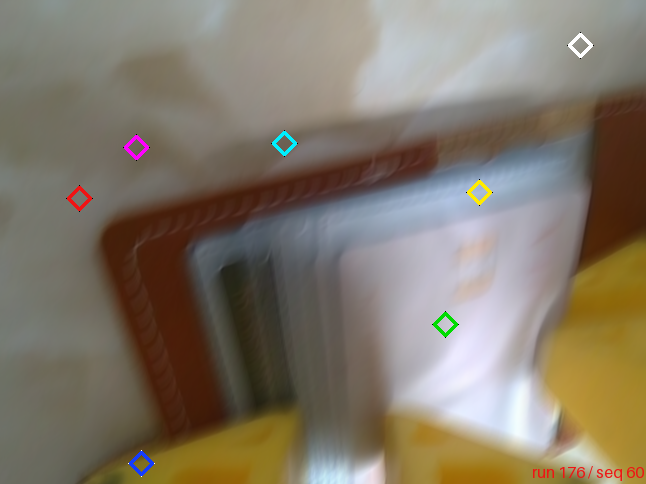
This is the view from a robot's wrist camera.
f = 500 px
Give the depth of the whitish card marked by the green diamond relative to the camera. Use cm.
8.9 centimetres

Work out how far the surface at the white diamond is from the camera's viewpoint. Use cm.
10.0 centimetres

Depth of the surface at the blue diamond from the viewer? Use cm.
6.8 centimetres

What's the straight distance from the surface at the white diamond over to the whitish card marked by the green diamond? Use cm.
6.4 centimetres

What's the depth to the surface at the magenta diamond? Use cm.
7.1 centimetres

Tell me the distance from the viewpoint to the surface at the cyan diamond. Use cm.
8.0 centimetres

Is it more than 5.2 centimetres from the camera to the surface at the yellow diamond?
yep

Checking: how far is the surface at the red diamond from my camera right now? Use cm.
7.0 centimetres

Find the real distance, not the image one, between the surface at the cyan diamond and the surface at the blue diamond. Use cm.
5.2 centimetres

